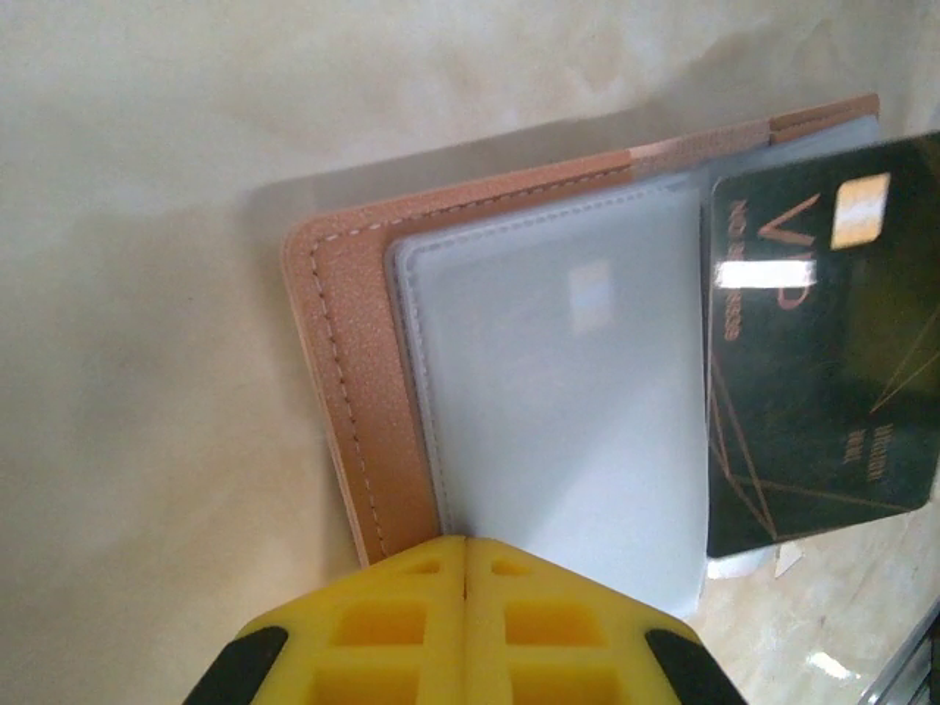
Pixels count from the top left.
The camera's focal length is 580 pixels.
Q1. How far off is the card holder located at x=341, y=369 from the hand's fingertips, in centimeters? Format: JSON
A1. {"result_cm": 4.0}

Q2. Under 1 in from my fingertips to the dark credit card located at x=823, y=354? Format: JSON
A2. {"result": false}

